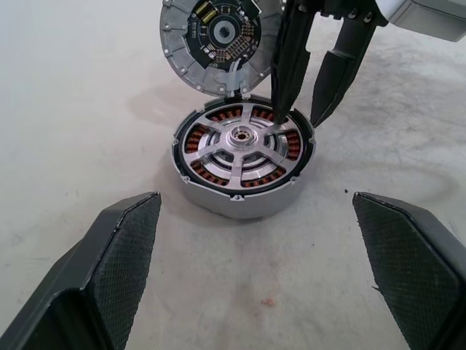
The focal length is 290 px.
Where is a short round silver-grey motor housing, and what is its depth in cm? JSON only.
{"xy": [242, 163], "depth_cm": 17.6}
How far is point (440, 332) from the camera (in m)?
0.062
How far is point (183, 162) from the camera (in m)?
0.177
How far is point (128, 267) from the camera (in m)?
0.074
